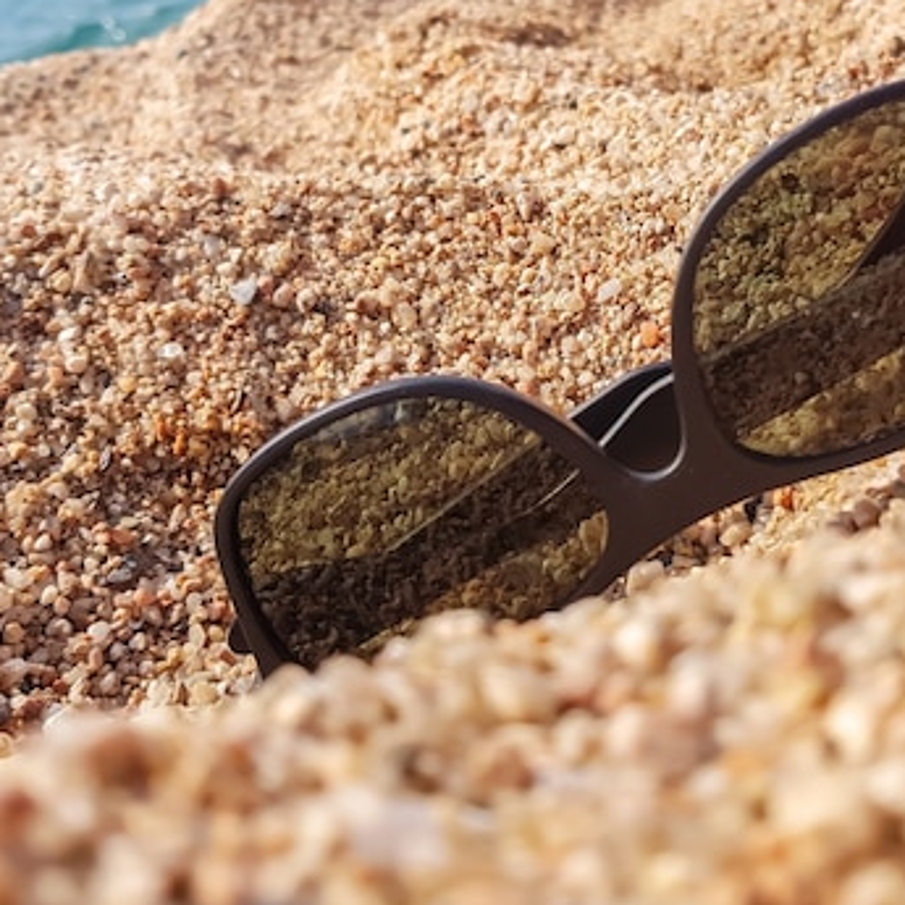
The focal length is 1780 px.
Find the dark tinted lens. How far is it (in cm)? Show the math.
Location: (413, 525)
Edge pixels: (242, 552), (591, 497)
Apparent size = √((591 − 242)² + (552 − 497)²) = 353 px
Physical size ≈ 5.0 cm
Distance from the camera = focal length × physical size ÷ apparent size = 1780 × 5.0 ÷ 353 = 25.2 cm
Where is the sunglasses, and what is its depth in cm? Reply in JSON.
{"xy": [738, 400], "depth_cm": 25.1}
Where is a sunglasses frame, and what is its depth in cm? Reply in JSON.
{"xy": [688, 400], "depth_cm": 24.8}
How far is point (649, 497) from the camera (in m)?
0.248
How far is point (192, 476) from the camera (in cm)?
30.7
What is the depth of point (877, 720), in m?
0.149
